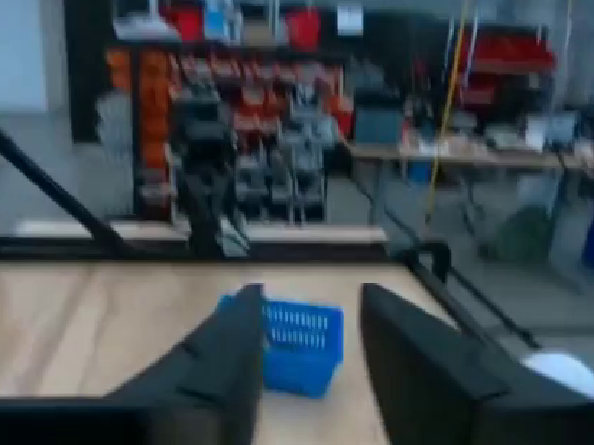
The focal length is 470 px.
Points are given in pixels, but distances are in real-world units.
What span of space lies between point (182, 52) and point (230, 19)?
11.14 inches

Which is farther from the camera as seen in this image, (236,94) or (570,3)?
(570,3)

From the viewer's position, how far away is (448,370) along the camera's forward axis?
0.224ft

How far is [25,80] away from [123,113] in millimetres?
2322

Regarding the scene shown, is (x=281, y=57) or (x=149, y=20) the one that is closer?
(x=281, y=57)

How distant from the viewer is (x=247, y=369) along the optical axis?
0.083m

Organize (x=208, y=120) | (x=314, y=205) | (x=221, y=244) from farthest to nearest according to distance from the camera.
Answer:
(x=314, y=205)
(x=221, y=244)
(x=208, y=120)

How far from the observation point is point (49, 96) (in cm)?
424.6

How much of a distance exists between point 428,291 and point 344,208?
8.332 feet

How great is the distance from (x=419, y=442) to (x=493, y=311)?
8.052ft

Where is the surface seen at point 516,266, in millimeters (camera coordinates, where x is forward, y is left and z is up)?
(2877, -1303, -263)

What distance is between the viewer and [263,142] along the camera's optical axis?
230.6cm

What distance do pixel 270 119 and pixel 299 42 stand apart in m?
0.375

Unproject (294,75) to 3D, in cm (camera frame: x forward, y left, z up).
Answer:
(222.5, 1.8, 69.6)

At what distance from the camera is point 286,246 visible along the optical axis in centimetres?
85.0

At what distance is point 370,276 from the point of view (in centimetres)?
79.3

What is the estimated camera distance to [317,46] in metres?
2.194

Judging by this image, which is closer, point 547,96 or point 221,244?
point 221,244

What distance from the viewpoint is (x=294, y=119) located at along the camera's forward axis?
7.490ft

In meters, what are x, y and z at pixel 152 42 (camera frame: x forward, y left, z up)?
(2.354, 0.746, 0.925)

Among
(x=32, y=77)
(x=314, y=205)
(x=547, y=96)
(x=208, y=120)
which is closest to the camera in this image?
(x=208, y=120)

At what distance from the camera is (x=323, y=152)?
233.7cm

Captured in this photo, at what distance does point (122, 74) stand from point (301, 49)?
1040 mm
